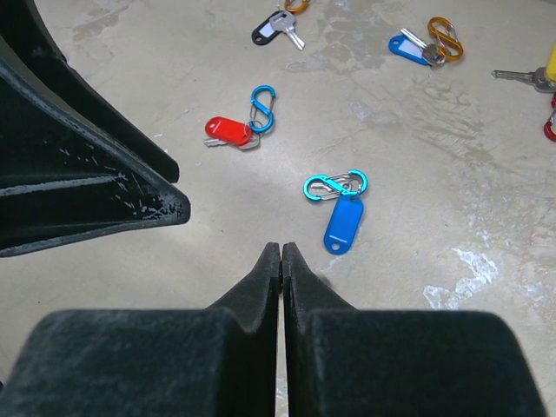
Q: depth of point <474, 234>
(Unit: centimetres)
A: about 25.3 cm
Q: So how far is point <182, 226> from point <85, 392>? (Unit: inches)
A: about 10.7 in
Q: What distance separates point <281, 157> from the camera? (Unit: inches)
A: about 11.8 in
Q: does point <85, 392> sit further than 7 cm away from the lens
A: no
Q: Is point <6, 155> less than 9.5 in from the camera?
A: yes
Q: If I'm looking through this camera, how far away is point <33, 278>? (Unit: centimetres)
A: about 30.0 cm
